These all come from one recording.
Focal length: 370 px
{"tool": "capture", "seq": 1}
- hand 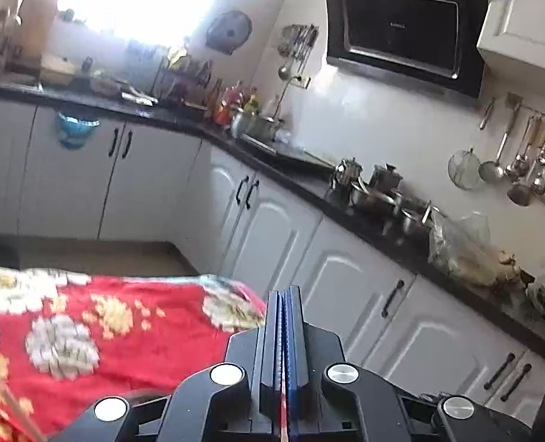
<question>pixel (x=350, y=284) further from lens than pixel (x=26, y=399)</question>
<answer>Yes.</answer>
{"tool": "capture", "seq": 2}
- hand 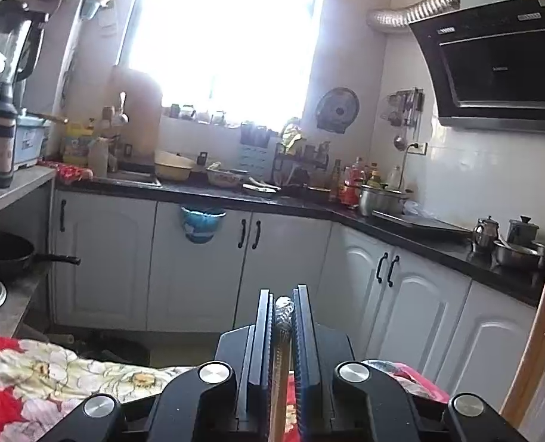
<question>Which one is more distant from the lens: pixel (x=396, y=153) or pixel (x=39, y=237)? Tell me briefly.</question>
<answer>Farther: pixel (x=396, y=153)</answer>
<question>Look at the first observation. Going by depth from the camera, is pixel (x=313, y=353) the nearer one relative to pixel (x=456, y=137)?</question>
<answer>Yes.</answer>
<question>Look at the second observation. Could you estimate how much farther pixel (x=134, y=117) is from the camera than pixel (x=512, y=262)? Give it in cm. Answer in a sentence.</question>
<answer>It's 81 cm deeper.</answer>
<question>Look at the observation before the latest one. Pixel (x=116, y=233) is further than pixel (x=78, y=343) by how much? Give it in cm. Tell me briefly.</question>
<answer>Approximately 127 cm.</answer>
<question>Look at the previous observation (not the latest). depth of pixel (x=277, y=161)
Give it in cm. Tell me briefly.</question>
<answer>Around 151 cm.</answer>
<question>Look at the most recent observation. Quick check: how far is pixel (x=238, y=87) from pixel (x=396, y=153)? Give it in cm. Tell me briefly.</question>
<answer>approx 104 cm</answer>
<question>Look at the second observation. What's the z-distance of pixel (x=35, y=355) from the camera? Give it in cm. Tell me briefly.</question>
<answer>Estimated at 43 cm.</answer>
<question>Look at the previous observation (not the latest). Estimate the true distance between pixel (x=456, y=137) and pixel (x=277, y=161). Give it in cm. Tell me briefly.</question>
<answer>79 cm or so.</answer>
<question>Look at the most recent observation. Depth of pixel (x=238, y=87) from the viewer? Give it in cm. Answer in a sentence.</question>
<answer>I'd say 209 cm.</answer>
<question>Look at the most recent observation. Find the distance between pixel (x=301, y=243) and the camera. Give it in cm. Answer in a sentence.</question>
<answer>Pixel (x=301, y=243) sits about 172 cm away.</answer>
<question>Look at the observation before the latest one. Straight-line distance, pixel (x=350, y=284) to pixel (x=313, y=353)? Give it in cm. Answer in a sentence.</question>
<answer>They're about 110 cm apart.</answer>
